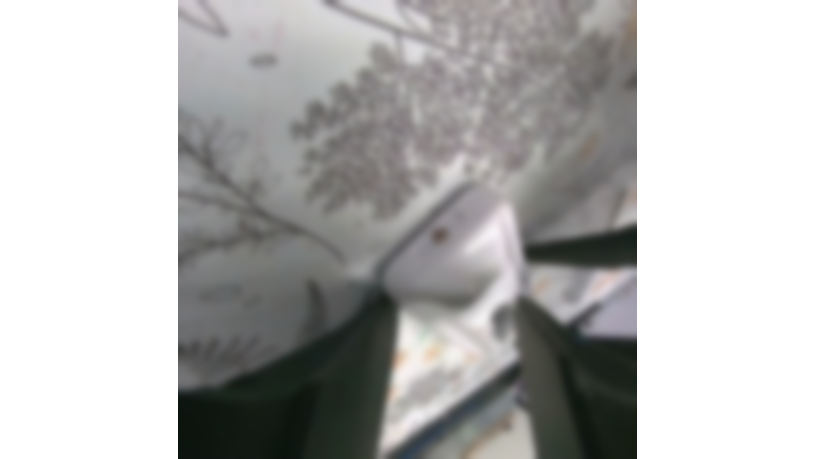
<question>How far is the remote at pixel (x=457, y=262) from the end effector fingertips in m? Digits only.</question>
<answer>0.023</answer>
